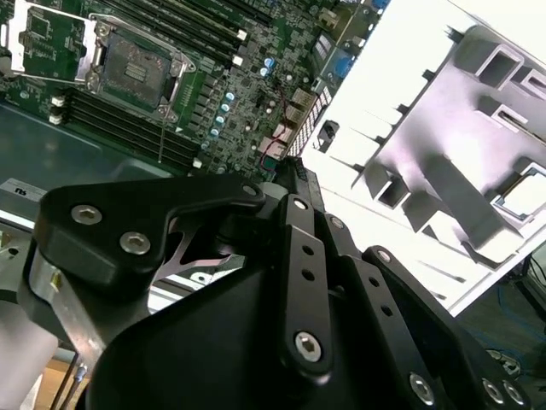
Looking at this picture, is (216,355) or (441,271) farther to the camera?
(441,271)

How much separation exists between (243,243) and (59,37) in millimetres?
324

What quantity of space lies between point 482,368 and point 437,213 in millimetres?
313

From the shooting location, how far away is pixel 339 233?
12.2 cm

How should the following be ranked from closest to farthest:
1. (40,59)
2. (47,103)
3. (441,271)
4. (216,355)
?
(216,355) → (40,59) → (47,103) → (441,271)

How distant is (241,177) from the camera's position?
12.2 cm

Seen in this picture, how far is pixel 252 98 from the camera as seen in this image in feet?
1.101

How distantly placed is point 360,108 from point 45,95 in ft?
1.070

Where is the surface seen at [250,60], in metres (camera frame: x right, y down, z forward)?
(-0.020, -0.133, 0.317)

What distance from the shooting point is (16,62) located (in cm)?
28.0

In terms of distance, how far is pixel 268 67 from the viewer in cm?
31.9

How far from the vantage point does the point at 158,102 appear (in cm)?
33.8

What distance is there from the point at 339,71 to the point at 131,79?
217 millimetres

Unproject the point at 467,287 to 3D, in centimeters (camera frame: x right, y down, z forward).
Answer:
(28.5, 12.4, 48.7)

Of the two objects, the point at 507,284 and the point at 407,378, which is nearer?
the point at 407,378

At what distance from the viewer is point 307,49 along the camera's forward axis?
12.26 inches

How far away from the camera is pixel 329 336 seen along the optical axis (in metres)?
0.070

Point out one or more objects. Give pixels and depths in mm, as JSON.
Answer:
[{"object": "cpu", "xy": [521, 192], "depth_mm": 378}, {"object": "motherboard socket", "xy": [136, 68], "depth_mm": 323}]
